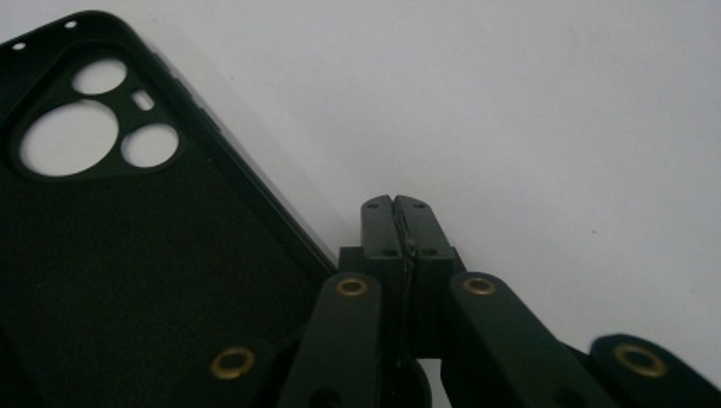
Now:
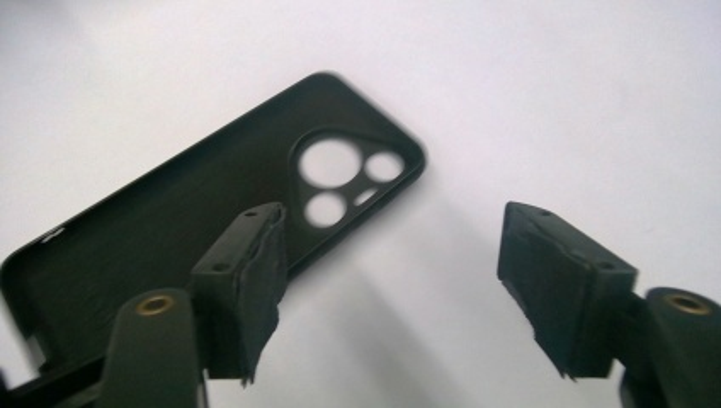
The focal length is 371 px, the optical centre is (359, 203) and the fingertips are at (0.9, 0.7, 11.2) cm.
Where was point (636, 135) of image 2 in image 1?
[585, 97]
